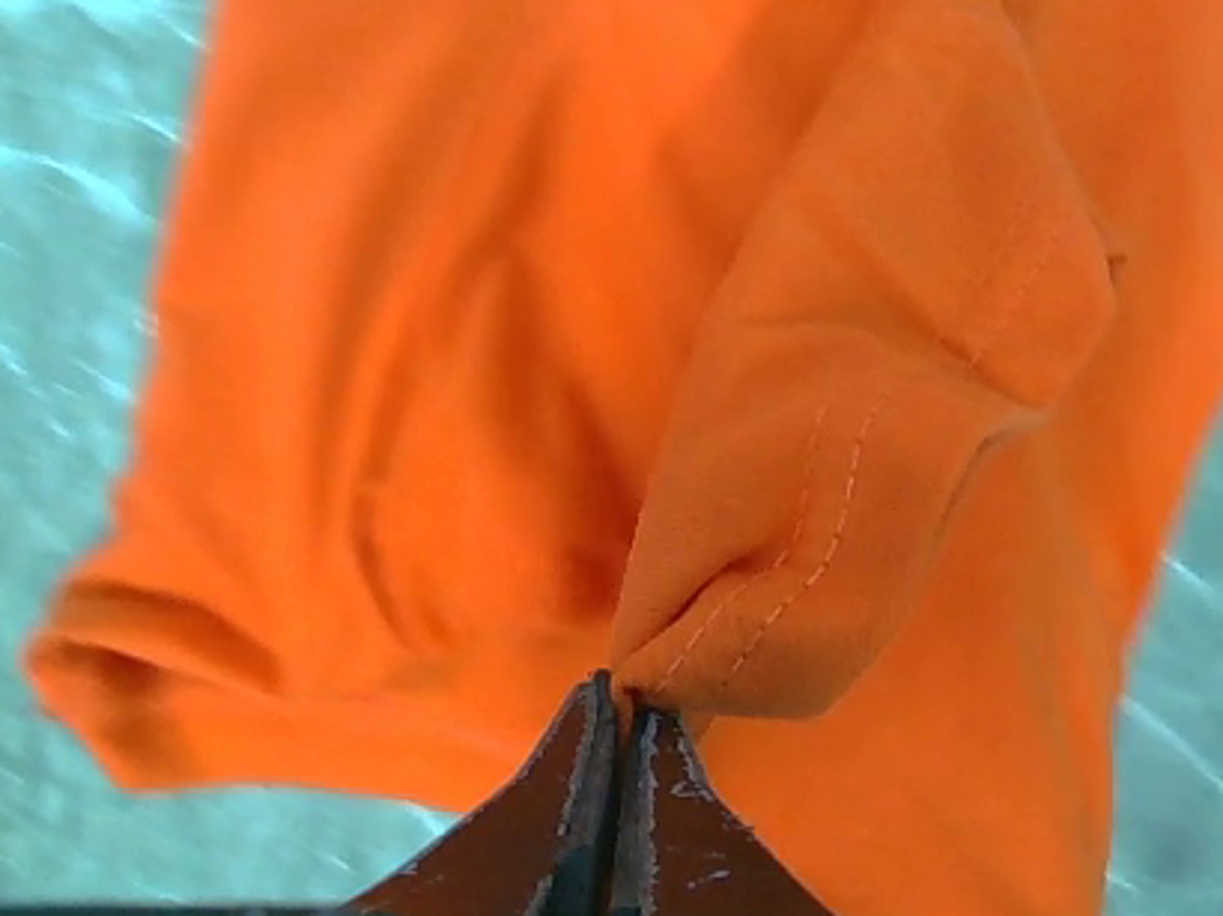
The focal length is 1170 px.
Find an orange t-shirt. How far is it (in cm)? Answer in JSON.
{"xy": [508, 416], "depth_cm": 24.4}
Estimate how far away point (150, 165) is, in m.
0.26
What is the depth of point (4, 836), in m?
0.30
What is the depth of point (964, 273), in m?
0.20
